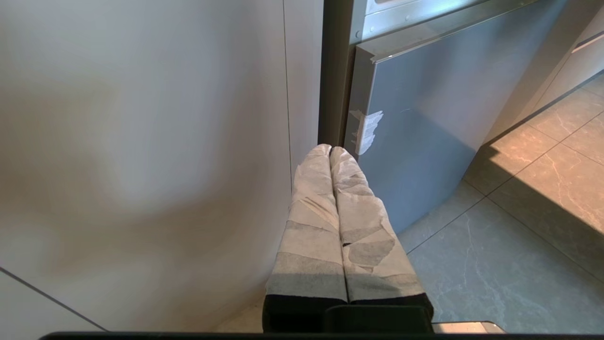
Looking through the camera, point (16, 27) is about twenty-five centimetres away.
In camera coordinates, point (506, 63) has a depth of seventy centimetres.
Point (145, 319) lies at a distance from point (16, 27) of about fifty-eight centimetres.
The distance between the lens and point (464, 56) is fifty-six centimetres.
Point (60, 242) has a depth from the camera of forty centimetres.
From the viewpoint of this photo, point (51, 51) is twenty-seven centimetres away.
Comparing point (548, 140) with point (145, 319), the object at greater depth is point (548, 140).
